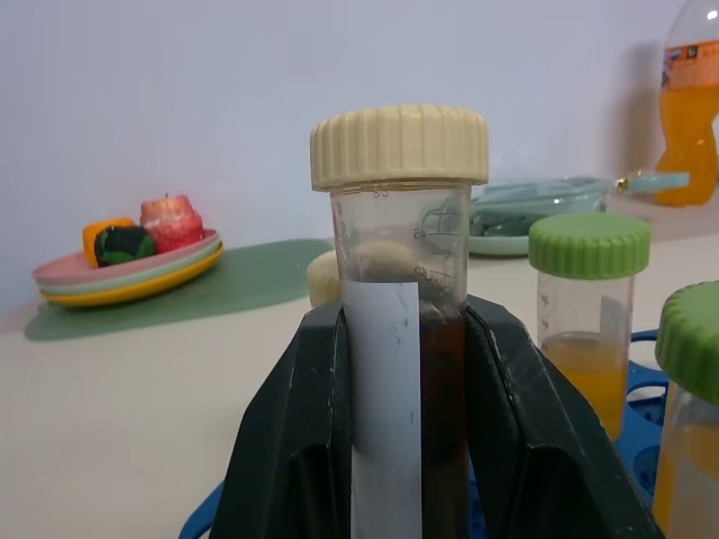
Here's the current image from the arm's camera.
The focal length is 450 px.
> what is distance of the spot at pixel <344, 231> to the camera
3.2 inches
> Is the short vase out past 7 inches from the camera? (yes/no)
not found
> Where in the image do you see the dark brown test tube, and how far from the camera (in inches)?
<397, 236>, 3.1 inches
